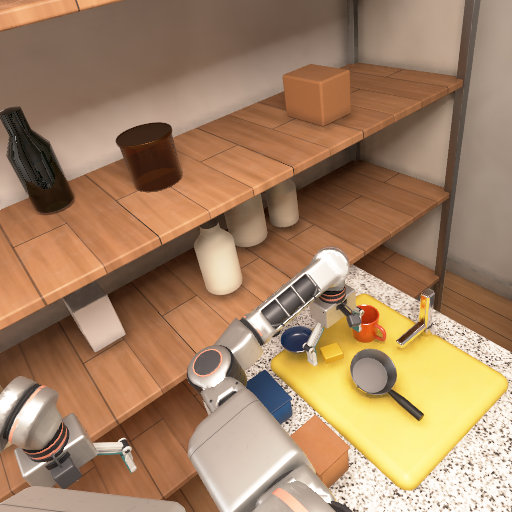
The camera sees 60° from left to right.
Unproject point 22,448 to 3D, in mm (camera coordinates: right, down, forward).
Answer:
(-347, 286, 661)

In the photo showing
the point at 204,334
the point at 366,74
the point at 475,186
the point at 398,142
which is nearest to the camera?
the point at 204,334

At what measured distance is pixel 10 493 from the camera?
3.554 ft

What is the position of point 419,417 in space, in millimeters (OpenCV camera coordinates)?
(388, 383, 1057)

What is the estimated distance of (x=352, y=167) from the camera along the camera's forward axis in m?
2.105

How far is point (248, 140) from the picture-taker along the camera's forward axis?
1409 millimetres

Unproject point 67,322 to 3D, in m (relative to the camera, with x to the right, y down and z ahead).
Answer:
(-0.653, 0.230, 1.542)

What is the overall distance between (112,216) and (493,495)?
1088 millimetres

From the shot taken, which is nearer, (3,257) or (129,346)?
(3,257)

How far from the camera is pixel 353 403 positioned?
1.135m

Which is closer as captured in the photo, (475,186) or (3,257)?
(3,257)

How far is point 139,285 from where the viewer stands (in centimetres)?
164.4

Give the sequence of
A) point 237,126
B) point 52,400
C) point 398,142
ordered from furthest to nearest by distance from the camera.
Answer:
point 398,142 → point 237,126 → point 52,400

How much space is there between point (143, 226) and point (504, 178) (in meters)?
1.892

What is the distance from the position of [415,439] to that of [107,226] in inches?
35.45

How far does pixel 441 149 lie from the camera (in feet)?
5.804

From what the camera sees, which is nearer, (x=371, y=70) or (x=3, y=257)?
(x=3, y=257)

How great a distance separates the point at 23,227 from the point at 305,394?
0.873 metres

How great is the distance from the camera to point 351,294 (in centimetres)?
102.4

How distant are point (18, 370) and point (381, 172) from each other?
1635 mm

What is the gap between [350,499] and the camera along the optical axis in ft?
3.225

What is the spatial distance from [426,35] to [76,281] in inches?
57.17

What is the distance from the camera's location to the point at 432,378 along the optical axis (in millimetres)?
1156
